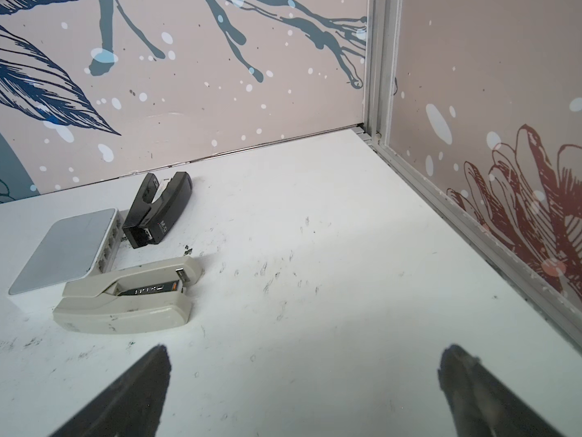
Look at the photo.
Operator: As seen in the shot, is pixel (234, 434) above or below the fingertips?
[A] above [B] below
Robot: B
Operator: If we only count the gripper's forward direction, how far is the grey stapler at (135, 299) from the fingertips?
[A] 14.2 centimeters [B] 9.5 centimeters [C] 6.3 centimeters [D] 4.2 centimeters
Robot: B
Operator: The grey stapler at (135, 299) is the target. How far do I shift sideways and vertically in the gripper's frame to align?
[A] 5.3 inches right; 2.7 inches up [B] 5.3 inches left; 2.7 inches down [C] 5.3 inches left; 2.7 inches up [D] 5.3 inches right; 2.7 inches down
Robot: B
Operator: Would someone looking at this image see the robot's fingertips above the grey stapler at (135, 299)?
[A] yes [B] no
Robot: B
